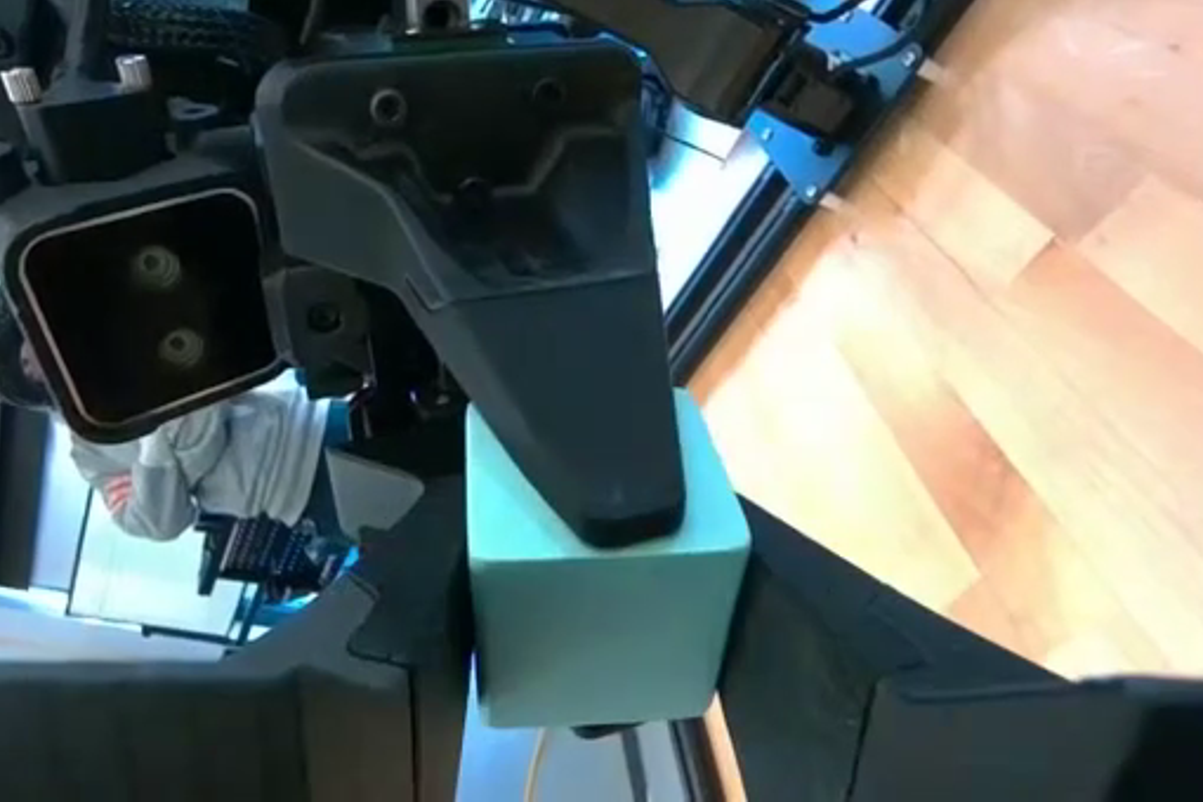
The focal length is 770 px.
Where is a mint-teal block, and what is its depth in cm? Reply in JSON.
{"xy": [602, 602], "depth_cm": 8.5}
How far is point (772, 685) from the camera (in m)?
0.074
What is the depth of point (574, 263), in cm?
11.1
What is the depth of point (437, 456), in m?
0.171
